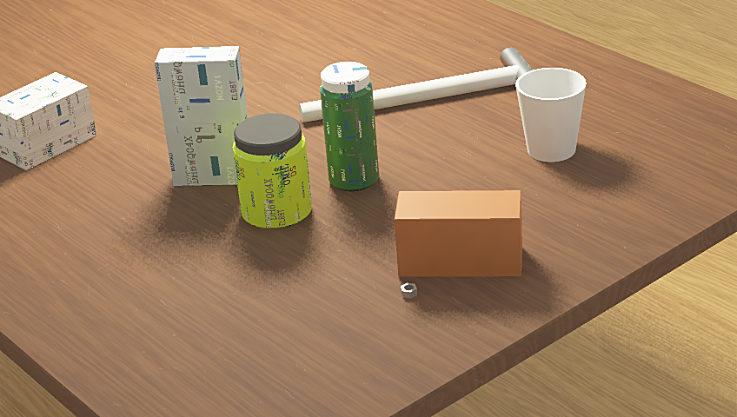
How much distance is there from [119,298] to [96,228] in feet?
0.512

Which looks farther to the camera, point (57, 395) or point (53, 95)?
point (53, 95)

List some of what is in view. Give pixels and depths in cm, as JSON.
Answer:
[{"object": "cup", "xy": [551, 111], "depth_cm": 187.8}, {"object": "hammer", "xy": [439, 86], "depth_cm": 207.1}]

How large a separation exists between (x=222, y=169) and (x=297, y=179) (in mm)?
146

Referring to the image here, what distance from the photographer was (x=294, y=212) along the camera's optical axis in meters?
1.828

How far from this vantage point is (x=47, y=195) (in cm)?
194.3

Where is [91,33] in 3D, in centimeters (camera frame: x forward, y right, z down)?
(234.0, -40.9, -25.9)

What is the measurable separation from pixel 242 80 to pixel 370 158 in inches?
7.08

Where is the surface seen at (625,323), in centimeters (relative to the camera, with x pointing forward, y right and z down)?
(271.0, 44.0, 19.7)

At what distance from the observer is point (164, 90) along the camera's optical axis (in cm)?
187.0

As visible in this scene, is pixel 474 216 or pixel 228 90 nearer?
pixel 474 216

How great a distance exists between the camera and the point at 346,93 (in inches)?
71.96

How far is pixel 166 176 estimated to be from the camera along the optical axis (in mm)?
1961

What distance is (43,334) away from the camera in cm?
169.1

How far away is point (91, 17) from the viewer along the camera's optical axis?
2389 millimetres

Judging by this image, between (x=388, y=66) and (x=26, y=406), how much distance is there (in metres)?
0.913

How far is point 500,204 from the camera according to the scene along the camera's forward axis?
170.7cm

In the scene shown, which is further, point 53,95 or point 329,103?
point 53,95
